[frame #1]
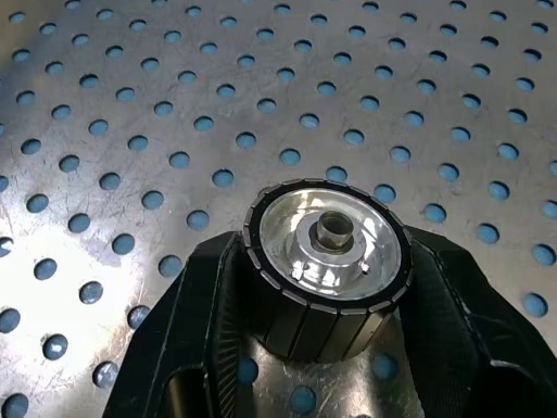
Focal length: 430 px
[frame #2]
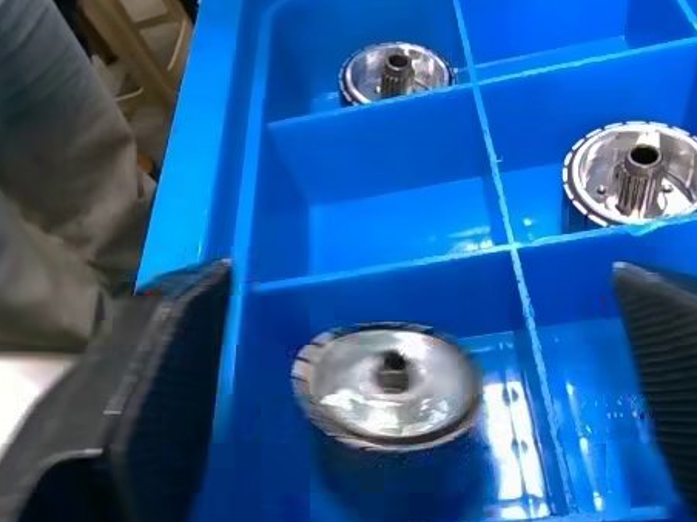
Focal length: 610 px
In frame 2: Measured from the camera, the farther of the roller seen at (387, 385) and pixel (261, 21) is pixel (261, 21).
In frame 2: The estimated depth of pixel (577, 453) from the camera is 127 mm.
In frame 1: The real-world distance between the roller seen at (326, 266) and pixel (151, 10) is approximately 136 mm.
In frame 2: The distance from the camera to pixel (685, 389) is 82 mm.
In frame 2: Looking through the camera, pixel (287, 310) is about 131 mm away.
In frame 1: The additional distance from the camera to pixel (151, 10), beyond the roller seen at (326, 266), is 81 mm.
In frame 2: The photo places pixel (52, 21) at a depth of 593 mm.
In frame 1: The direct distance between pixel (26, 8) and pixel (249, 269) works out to 156 mm.
